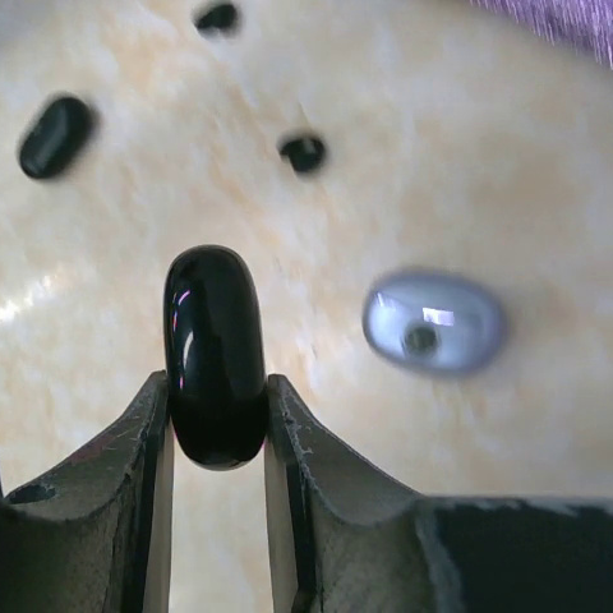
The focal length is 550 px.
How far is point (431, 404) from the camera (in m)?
0.273
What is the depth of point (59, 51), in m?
0.413
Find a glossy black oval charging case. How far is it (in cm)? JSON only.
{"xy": [212, 346], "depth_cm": 12.2}
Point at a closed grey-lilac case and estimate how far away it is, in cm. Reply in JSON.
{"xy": [433, 321], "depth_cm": 24.8}
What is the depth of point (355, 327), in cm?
29.3
